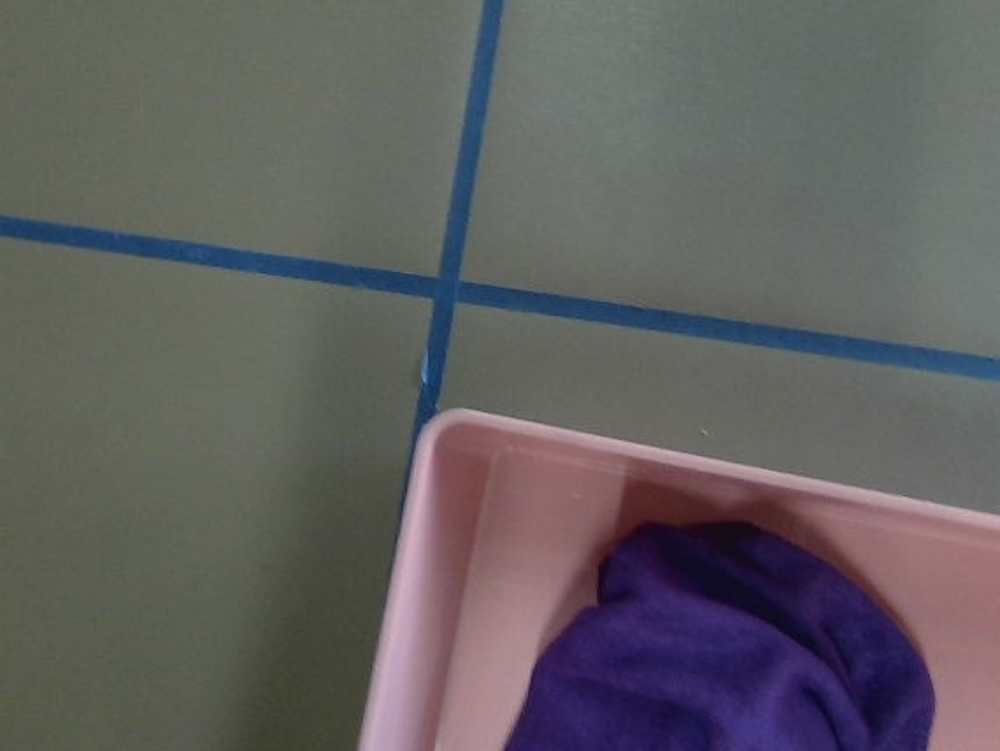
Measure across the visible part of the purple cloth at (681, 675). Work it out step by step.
Real size ≈ 16.3 cm
Opposite edges: (532, 675), (928, 675)
Apparent size = 928 - 532 = 396 px
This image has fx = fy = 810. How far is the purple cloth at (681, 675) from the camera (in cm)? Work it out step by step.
Depth = focal length * real size / apparent size = 810 * 16.3 / 396 = 33.3 cm
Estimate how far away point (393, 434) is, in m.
0.376
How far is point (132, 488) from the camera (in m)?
0.381
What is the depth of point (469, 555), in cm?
36.3
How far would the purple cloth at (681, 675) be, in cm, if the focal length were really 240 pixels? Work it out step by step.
Depth = focal length * real size / apparent size = 240 * 16.3 / 396 = 9.9 cm
